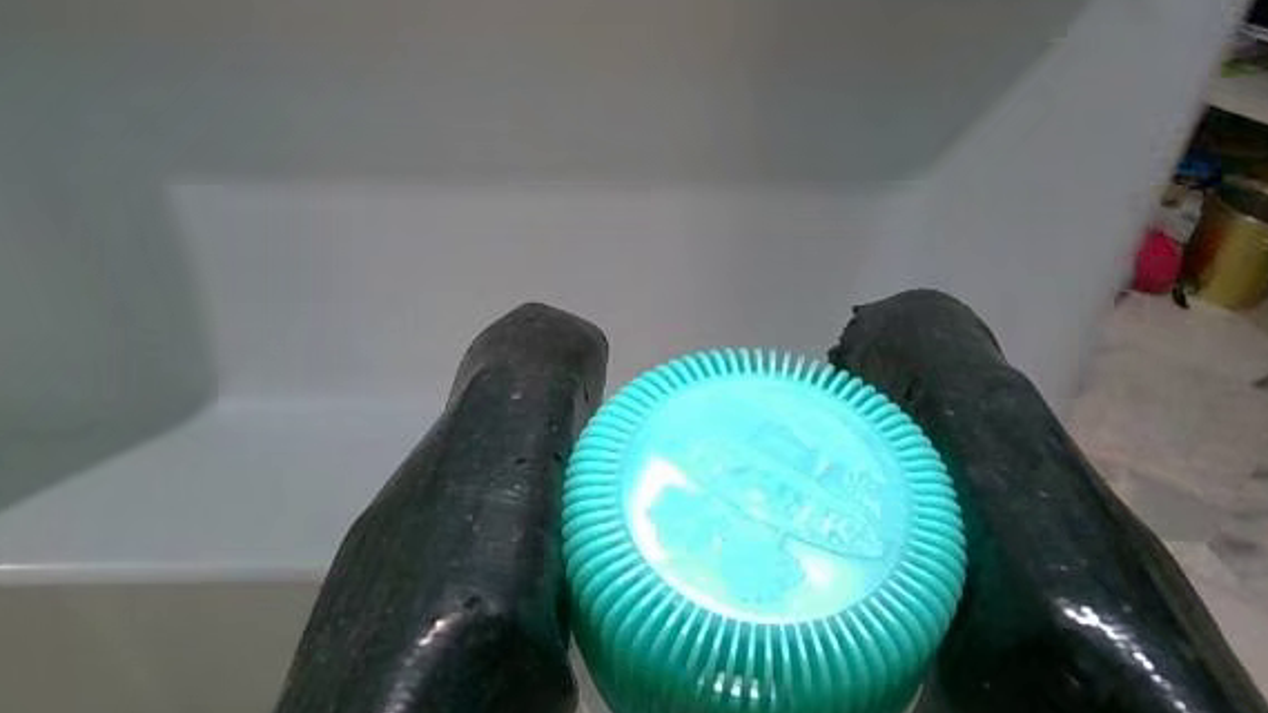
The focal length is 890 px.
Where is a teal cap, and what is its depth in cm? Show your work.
Pixel: (763, 524)
Edges: (567, 569), (963, 569)
Apparent size = 963 - 567 = 396 px
Real size ~ 2.9 cm
Distance = focal length * real size / apparent size = 890 * 2.9 / 396 = 6.5 cm
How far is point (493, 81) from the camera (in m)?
0.241
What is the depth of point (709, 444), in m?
0.070
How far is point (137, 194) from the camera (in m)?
0.257
